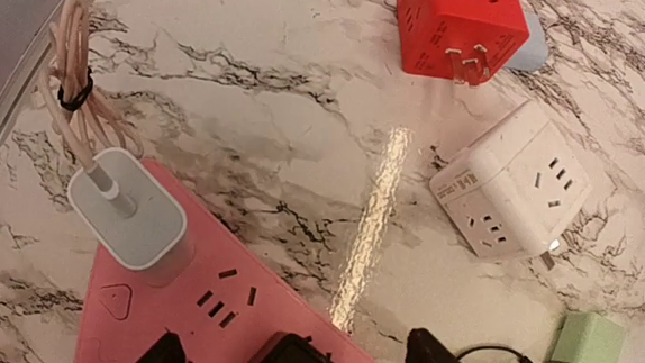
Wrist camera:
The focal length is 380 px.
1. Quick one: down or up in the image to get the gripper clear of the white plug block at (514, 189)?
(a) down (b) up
a
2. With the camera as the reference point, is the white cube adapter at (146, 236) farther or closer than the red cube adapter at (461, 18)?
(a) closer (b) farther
a
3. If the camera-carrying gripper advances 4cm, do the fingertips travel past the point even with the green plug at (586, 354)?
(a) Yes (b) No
a
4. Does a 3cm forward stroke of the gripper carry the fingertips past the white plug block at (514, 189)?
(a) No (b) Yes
a
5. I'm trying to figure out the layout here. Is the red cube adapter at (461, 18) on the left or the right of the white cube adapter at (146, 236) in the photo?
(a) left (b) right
b
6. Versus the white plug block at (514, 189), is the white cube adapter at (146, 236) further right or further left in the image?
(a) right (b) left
b
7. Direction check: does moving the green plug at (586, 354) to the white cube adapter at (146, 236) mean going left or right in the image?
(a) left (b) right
a
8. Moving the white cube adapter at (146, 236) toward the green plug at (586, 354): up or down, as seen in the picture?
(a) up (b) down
b
